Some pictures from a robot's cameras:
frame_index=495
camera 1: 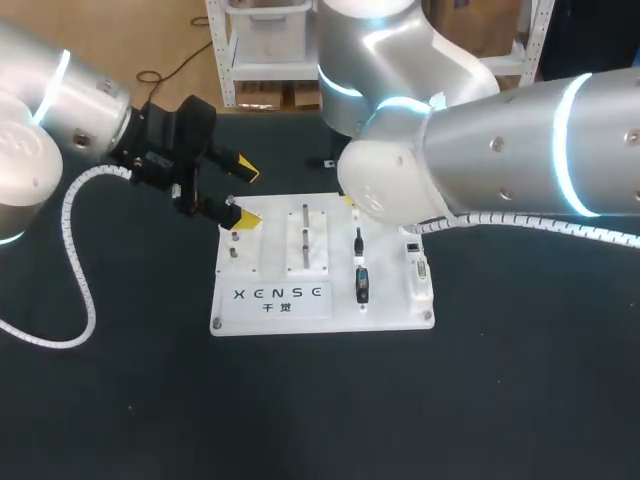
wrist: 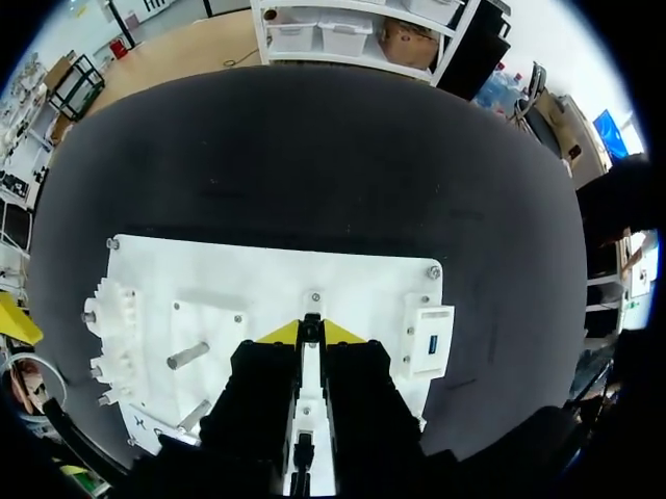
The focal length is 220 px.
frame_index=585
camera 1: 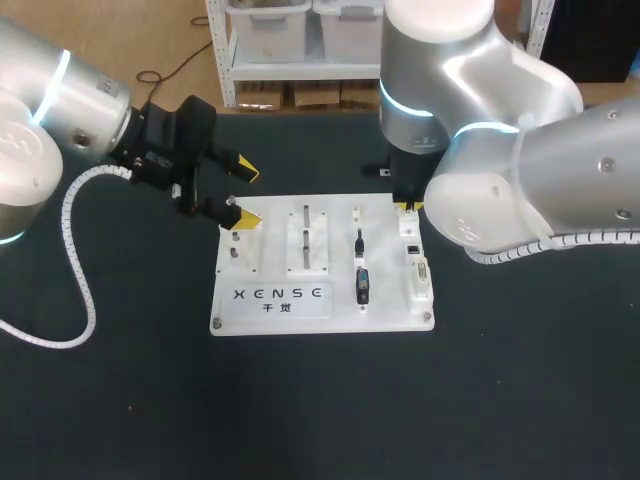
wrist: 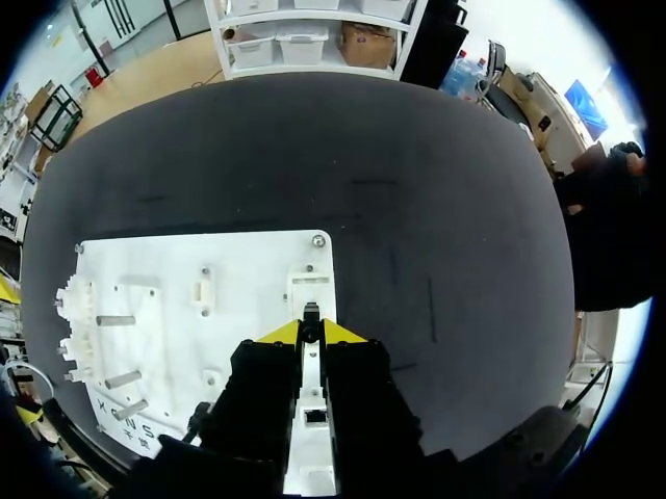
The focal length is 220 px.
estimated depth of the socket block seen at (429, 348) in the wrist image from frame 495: 11.6 centimetres
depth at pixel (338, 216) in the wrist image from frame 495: 15.8 centimetres
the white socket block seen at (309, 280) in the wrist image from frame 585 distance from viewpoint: 13.2 centimetres
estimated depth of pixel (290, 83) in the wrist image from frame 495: 18.6 centimetres
